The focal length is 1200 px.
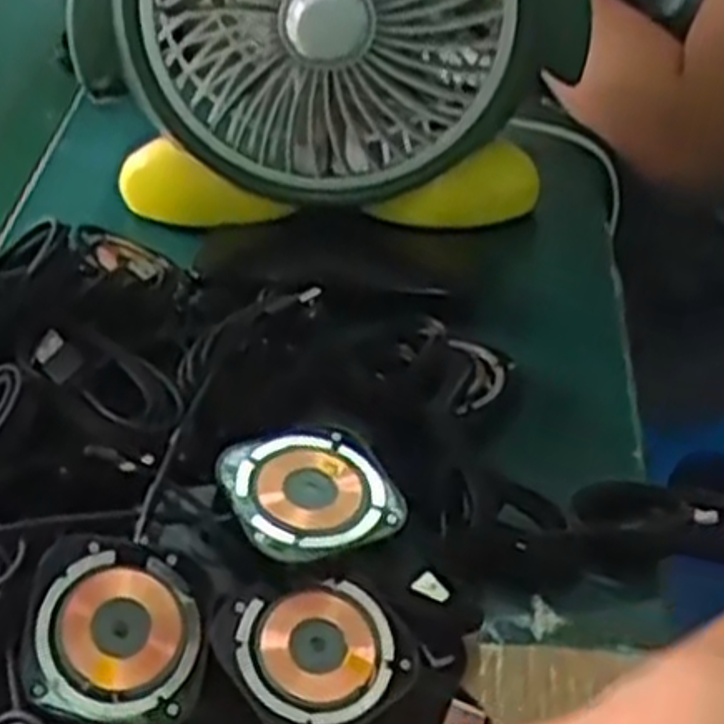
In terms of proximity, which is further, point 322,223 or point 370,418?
point 322,223

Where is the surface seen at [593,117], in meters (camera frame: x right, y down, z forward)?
(0.149, -0.158, 0.783)

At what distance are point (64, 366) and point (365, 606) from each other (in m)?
0.15

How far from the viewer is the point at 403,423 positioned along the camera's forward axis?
494 mm

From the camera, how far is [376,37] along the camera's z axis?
2.011ft

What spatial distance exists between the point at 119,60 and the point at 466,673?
0.38 m

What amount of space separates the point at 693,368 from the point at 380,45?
0.46m

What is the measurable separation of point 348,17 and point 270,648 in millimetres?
333

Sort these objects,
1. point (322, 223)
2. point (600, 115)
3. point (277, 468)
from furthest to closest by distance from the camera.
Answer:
point (600, 115) > point (322, 223) > point (277, 468)

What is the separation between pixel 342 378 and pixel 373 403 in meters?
0.02

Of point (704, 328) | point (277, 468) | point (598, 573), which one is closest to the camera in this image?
point (277, 468)

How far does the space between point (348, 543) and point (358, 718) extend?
0.06 metres

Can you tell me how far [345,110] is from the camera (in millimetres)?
647

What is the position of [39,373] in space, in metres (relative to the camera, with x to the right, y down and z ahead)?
(-0.125, 0.005, 0.460)

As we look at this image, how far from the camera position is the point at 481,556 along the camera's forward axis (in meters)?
0.48

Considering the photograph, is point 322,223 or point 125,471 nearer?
point 125,471

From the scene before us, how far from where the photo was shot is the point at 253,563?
418 mm

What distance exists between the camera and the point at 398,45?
623 mm

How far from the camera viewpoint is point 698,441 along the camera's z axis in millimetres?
1000

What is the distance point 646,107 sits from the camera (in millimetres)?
768

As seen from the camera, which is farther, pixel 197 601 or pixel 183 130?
pixel 183 130

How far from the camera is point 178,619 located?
39.5 centimetres

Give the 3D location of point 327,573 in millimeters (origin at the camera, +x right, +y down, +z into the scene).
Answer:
(-12, 74, 419)
